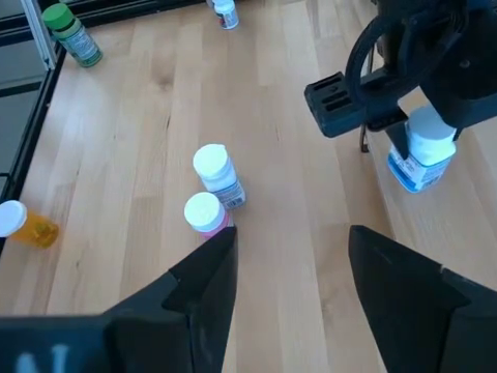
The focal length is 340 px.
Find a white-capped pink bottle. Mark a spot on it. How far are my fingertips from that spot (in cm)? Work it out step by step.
Where the fingertips would meet: at (299, 243), depth ≈ 10.9 cm
White-capped pink bottle: at (204, 213), depth ≈ 33.9 cm
Forward = object depth - fingertip depth = 33.9 - 10.9 = 23.0 cm
Right of the fingertips ≈ -7.3 cm
Down from the fingertips ≈ 0.9 cm
Total distance = sqrt(forward^2 + right^2 + down^2) = sqrt(23.0^2 + (-7.3)^2 + 0.9^2) = 24.1 cm
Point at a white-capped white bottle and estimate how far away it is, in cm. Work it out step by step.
Location: (217, 175)
Edges: (204, 184), (234, 170)
Span in the image = sqrt((234 - 204)^2 + (184 - 170)^2) = 33 px
True span ≈ 3.6 cm
Distance from the camera = focal length * true span / span in the image = 340 * 3.6 / 33 = 37.1 cm
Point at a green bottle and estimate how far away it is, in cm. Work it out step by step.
Location: (72, 34)
Edges: (61, 43), (83, 25)
Span in the image = sqrt((83 - 61)^2 + (43 - 25)^2) = 28 px
True span ≈ 4.8 cm
Distance from the camera = focal length * true span / span in the image = 340 * 4.8 / 28 = 58.3 cm
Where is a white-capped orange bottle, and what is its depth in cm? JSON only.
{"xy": [21, 225], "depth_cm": 39.7}
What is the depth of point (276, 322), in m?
0.34
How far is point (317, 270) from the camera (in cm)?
36.2
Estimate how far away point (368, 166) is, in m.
0.41
